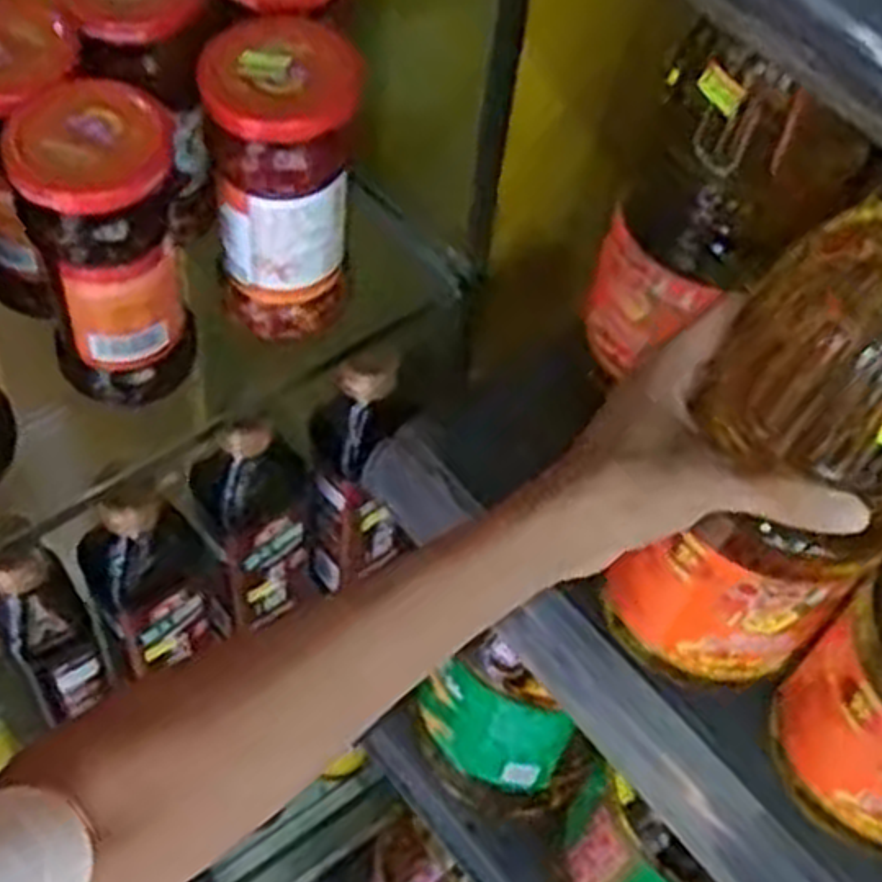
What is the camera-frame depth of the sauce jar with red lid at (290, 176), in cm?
55.0
